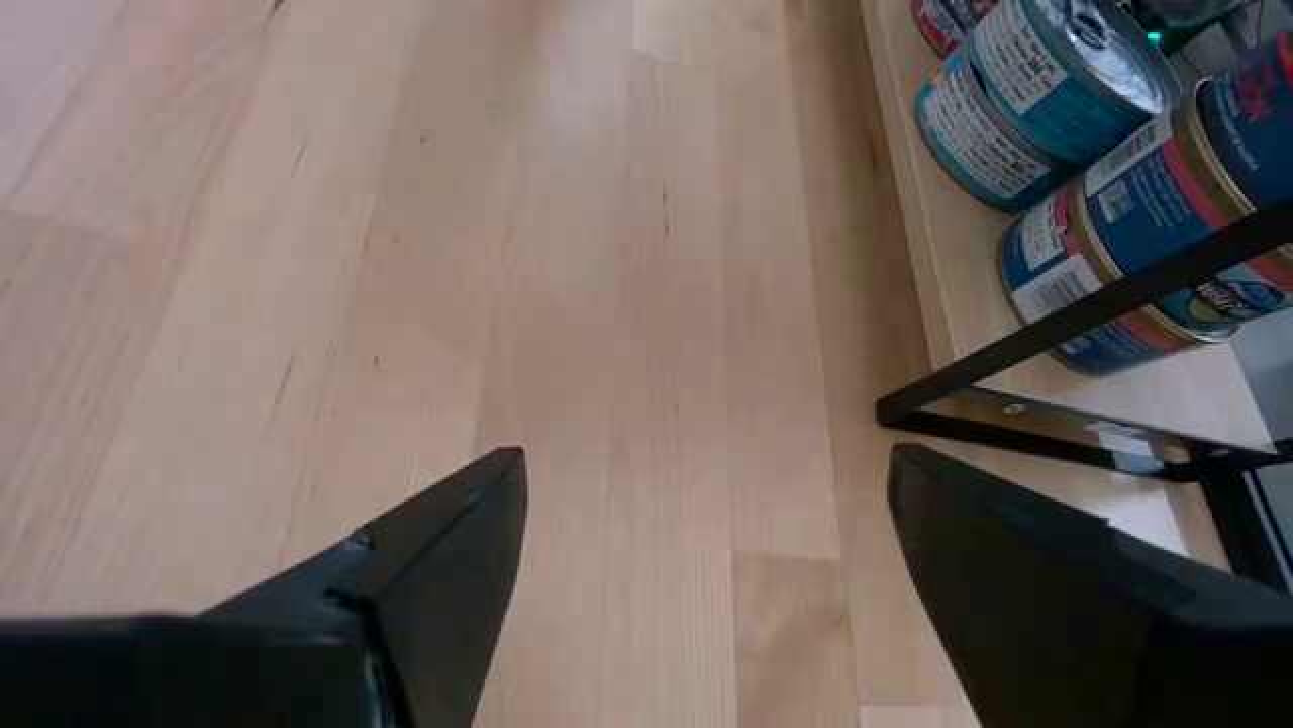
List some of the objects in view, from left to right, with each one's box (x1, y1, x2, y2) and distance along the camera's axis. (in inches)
1. wooden shelf: [863, 0, 1271, 451], 11.0 in
2. blue tin can: [915, 47, 1069, 212], 11.1 in
3. blue tin can: [972, 0, 1180, 168], 9.7 in
4. blue tin can: [998, 184, 1232, 376], 10.1 in
5. blue tin can: [1083, 97, 1293, 332], 8.6 in

